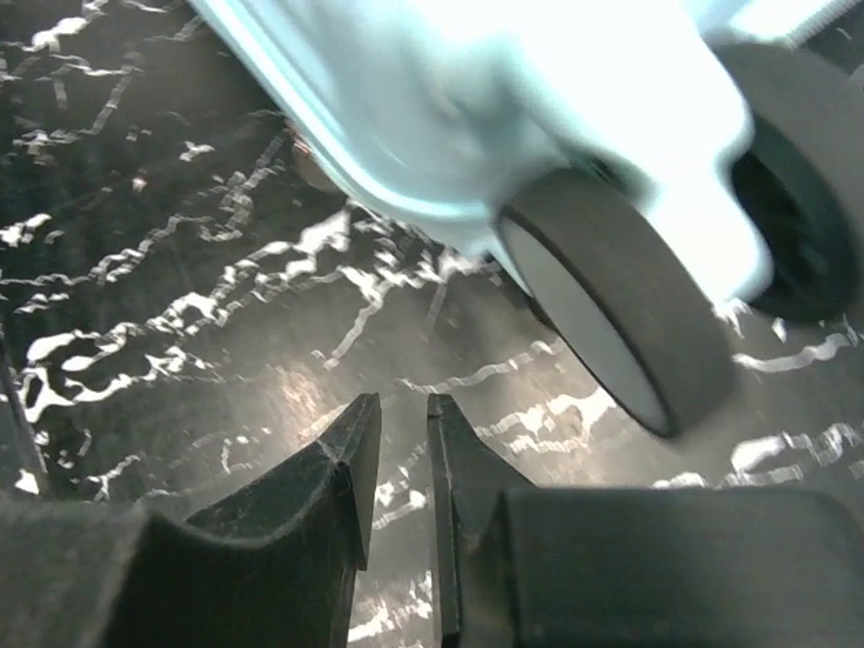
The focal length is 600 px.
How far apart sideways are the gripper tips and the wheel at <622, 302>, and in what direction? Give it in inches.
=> Right by 1.4 in
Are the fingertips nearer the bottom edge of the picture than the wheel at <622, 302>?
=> Yes
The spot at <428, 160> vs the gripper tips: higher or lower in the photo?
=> Higher
